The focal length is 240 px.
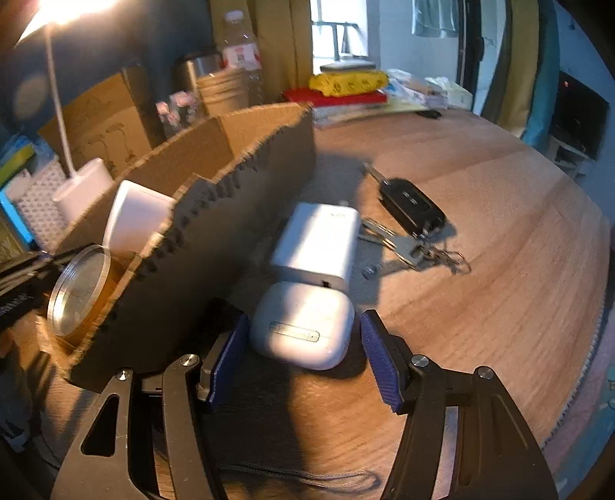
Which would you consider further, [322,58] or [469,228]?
[322,58]

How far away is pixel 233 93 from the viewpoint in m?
0.257

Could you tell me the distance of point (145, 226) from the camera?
0.101 m

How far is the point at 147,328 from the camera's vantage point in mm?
84

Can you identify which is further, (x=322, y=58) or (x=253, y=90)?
(x=322, y=58)

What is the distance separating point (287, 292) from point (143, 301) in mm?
70

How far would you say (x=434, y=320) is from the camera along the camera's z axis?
0.124 meters

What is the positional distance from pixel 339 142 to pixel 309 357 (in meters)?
0.271

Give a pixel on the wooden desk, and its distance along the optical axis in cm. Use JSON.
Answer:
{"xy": [481, 245], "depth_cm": 15.5}

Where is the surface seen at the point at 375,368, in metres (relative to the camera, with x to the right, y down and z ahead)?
(0.030, 0.049, 0.088)

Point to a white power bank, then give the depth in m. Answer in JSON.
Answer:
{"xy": [319, 239], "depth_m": 0.139}

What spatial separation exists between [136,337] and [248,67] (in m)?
0.392

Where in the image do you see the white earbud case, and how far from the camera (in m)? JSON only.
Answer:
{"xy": [304, 326], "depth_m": 0.106}

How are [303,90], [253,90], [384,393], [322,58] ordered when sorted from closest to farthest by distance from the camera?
[384,393]
[253,90]
[303,90]
[322,58]

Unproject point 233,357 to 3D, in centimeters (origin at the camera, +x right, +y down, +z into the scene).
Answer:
(-2.9, 4.4, 8.9)

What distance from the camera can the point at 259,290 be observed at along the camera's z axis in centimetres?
15.1

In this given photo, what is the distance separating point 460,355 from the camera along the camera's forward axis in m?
0.107

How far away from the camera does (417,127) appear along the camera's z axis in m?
0.314

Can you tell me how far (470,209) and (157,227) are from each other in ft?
0.817

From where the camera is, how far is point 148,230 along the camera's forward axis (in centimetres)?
10.3
